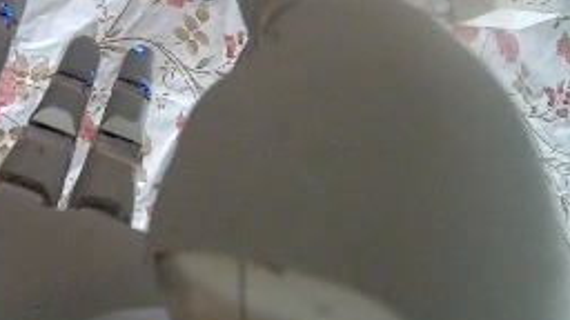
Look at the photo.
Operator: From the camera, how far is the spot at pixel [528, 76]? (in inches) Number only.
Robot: 36.8
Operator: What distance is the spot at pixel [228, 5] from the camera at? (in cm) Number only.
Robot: 63.3
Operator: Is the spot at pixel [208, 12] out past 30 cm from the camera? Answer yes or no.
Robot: yes
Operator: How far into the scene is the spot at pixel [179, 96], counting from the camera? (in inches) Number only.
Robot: 22.7
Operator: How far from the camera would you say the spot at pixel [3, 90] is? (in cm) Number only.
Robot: 48.3
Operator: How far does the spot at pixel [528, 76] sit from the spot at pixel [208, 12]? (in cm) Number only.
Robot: 57.6
